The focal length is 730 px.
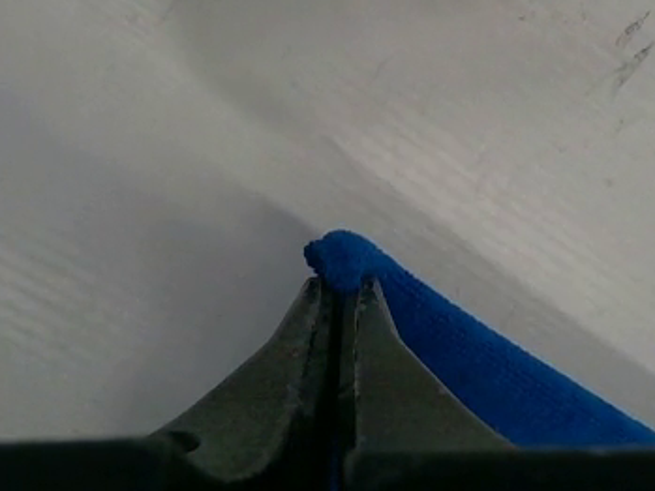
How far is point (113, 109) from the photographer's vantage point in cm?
19.1

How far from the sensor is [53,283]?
19.6cm

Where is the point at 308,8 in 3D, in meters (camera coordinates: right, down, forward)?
(-0.005, -0.064, 0.192)

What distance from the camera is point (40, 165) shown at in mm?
191

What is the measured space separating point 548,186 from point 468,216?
0.084 ft

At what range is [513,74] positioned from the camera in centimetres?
20.1

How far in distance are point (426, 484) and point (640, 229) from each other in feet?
0.654

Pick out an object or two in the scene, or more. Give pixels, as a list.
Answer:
- blue towel (526,392)

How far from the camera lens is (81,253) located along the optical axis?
0.641ft

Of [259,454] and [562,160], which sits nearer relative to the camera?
[259,454]

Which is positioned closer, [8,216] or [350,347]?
[350,347]

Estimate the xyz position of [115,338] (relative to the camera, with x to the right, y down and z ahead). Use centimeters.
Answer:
(-5.5, 2.4, 20.0)

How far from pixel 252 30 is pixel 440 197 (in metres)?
0.068

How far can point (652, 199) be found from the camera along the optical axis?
0.210 m

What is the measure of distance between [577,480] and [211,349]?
175mm

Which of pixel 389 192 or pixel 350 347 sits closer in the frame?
pixel 350 347

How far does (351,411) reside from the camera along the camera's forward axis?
0.087 m

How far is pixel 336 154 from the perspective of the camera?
199mm
